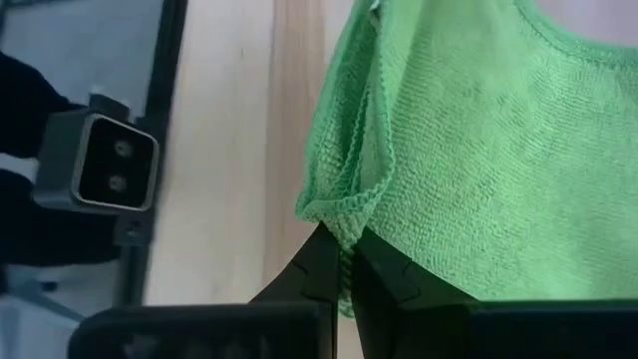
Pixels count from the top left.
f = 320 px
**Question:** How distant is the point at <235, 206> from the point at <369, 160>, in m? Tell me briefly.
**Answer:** Around 0.097 m, point to point.

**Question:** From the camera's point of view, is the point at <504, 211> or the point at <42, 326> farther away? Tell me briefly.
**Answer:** The point at <42, 326> is the farther one.

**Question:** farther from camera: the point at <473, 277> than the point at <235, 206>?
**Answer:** No

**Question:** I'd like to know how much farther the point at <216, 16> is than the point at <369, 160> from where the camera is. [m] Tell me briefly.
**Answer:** About 0.102 m.

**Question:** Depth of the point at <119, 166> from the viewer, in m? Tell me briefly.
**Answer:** Approximately 0.160 m.

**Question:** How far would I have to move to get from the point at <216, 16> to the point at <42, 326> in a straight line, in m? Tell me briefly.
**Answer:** Around 0.215 m, point to point.

